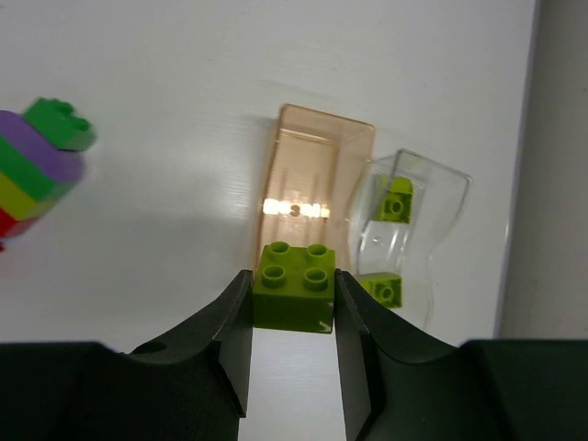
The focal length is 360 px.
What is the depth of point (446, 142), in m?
0.39
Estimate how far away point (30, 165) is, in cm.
25.4
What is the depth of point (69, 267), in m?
0.30
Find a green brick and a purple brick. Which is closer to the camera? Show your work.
Green brick: pixel (295, 277), depth ≈ 14.1 cm
Purple brick: pixel (62, 165), depth ≈ 25.8 cm
Depths: 14.1 < 25.8
Closer: green brick
